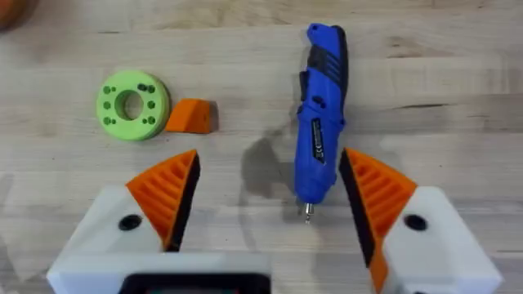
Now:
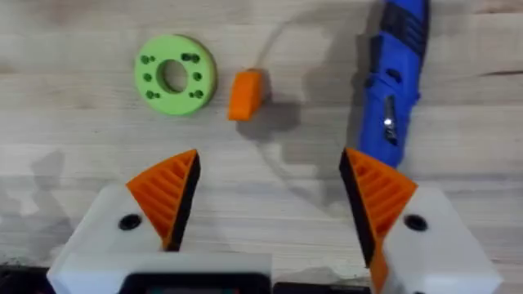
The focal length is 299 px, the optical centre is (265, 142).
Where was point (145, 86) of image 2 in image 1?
[104, 113]
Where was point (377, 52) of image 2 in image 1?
[304, 84]
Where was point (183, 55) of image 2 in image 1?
[139, 85]
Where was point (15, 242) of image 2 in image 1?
out of view
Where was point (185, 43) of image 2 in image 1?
[144, 76]
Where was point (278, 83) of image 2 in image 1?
[225, 114]
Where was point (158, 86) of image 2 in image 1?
[116, 113]
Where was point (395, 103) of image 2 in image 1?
[321, 125]
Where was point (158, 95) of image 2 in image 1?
[115, 121]
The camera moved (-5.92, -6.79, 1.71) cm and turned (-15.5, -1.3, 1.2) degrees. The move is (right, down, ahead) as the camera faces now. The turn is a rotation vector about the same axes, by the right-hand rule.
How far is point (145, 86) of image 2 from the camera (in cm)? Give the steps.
Match in image 1: (104, 113)
Lens distortion: small
With the camera's turn undone = (104, 113) rotated by (15.5, 1.3, -1.2) degrees = (101, 32)
Parallax in y = 32 - 86 = -54 px
Pixels from centre = 32 - 142 = -110 px
Depth = (focal length · move down - pixels from centre · move ahead) / parallax = (299 · (-6.79) - (-110) · 1.71) / (-54) = (-2030.21 - (-188.1)) / (-54) = -1842.11 / (-54) = 34.1 cm
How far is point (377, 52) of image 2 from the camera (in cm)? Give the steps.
Match in image 1: (304, 84)
Lens distortion: small
With the camera's turn undone = (304, 84) rotated by (15.5, 1.3, -1.2) degrees = (313, -8)
Parallax in x = 313 - 377 = -64 px
Pixels from centre = 313 - 265 = 48 px
Depth = (focal length · move right - pixels from centre · move ahead) / parallax = (299 · (-5.92) - 48 · 1.71) / (-64) = (-1770.08 - 82.08) / (-64) = -1852.16 / (-64) = 28.9 cm
